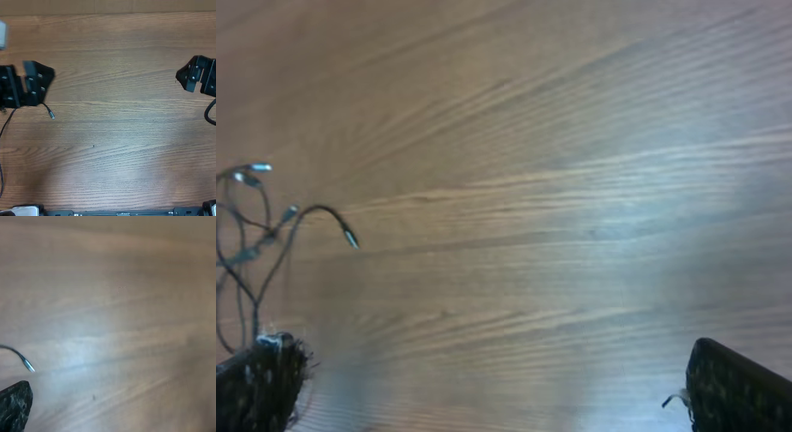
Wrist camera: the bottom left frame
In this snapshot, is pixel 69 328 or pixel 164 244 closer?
pixel 69 328

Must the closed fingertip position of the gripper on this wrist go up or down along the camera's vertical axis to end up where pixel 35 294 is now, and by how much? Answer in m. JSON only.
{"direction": "up", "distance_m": 0.113}

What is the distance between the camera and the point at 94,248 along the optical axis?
0.659 meters

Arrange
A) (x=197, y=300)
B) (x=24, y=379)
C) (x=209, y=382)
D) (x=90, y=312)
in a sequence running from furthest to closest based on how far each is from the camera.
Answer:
(x=197, y=300) > (x=209, y=382) > (x=90, y=312) > (x=24, y=379)

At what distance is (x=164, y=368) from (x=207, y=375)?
0.585ft

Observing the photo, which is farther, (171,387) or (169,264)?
(169,264)

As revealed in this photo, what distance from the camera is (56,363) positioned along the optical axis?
0.517 m

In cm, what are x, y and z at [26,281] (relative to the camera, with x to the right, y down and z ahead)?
(-22.2, -11.6, 55.9)

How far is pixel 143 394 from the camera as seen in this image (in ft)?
1.831

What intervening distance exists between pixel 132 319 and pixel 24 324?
30.6cm

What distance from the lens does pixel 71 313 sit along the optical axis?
56.9 centimetres

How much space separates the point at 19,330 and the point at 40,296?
0.109m

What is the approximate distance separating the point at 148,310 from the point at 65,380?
0.337 m

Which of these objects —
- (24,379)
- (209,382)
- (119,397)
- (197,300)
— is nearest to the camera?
(24,379)

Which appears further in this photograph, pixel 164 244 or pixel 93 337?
pixel 164 244

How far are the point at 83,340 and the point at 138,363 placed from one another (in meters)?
0.180

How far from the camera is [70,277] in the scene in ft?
1.974

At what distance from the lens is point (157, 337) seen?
0.628m

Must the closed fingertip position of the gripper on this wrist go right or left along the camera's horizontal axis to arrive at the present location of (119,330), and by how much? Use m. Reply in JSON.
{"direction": "right", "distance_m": 0.028}

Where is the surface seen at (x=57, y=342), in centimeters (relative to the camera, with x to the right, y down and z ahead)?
(-13.1, 4.9, 53.4)

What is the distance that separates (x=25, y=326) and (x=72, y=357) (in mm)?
144

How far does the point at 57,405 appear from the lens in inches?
19.24

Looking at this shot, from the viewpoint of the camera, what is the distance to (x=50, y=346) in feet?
1.725

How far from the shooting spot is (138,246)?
0.722m

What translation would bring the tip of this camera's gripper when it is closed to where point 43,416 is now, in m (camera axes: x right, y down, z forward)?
(-0.160, 0.183, 0.380)

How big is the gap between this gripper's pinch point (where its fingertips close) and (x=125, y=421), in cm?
48.6

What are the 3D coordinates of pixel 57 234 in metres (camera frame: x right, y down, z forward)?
(-0.158, -0.284, 0.634)
